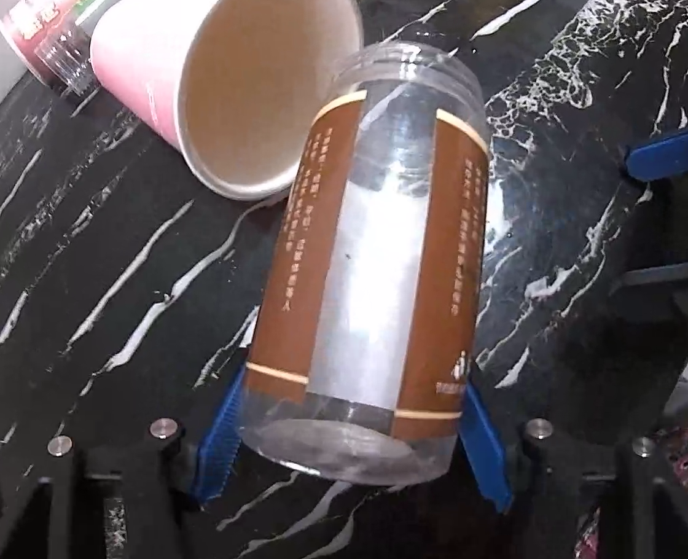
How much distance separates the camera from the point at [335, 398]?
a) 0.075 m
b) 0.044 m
a
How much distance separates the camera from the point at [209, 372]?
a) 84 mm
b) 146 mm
b
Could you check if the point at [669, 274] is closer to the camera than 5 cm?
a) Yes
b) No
b
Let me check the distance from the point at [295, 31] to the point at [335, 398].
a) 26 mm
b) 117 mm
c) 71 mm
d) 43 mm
b
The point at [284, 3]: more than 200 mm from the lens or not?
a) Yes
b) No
b
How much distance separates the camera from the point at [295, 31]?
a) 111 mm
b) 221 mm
a
